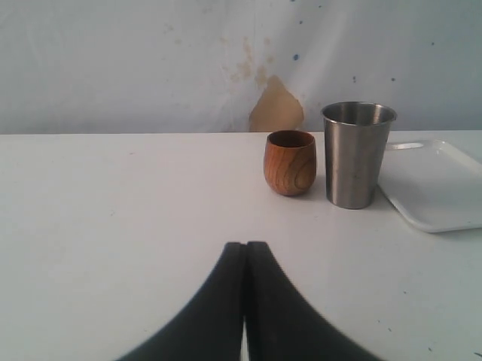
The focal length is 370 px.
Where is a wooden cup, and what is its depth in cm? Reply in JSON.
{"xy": [290, 162], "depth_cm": 47.3}
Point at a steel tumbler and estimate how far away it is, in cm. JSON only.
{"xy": [358, 154], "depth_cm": 43.2}
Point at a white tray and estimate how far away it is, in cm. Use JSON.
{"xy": [437, 188], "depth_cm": 50.8}
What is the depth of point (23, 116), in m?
0.764
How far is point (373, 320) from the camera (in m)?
0.321
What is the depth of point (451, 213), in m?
0.454
